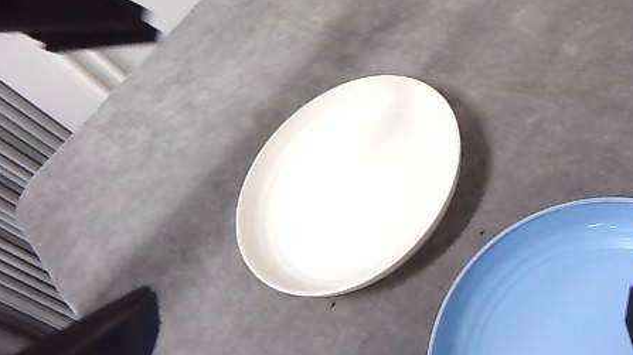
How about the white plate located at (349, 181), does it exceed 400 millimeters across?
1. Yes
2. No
2.
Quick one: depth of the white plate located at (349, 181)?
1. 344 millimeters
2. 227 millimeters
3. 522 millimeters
3.
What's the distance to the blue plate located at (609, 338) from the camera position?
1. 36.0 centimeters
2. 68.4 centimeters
1.
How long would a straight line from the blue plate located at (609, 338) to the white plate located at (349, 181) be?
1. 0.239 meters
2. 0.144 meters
1.
